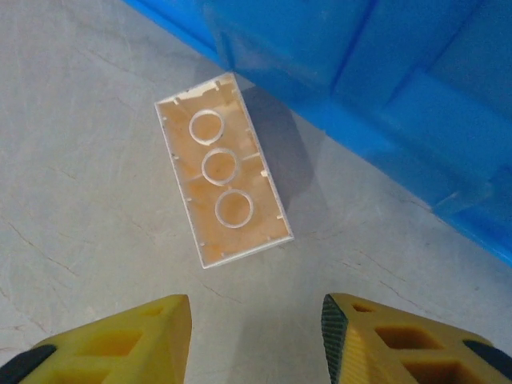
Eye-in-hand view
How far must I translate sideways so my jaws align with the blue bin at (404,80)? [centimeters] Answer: right: 3.1 cm
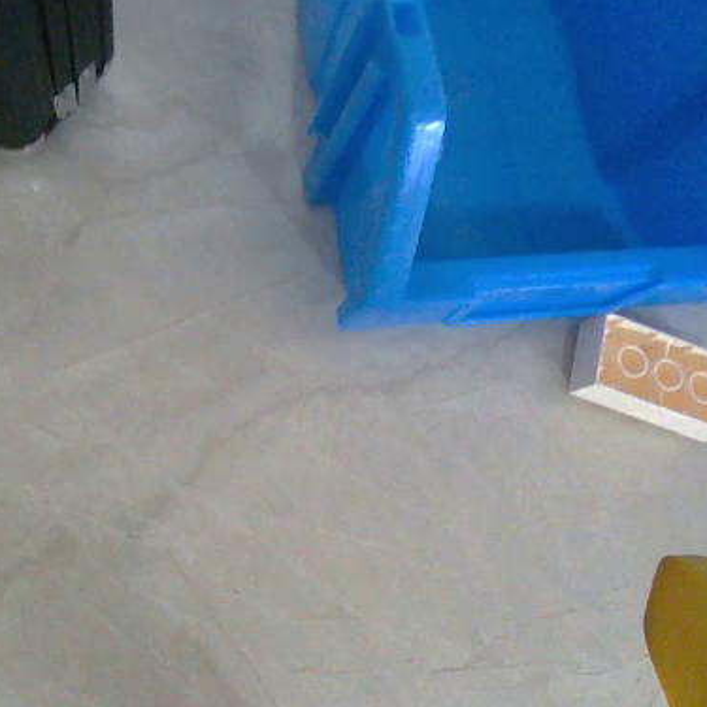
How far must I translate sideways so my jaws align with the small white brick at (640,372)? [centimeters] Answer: right: 14.2 cm
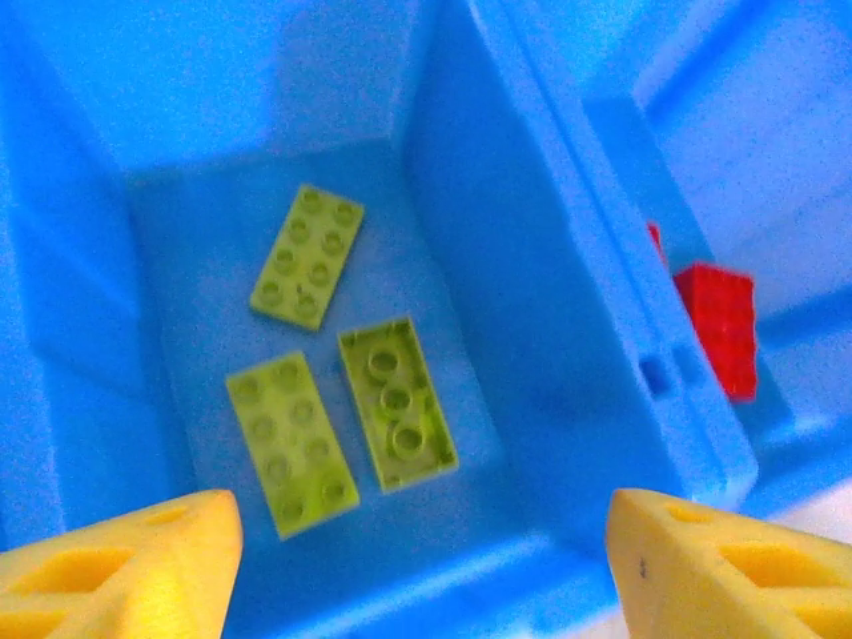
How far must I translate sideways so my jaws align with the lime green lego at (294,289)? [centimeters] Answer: left: 5.4 cm
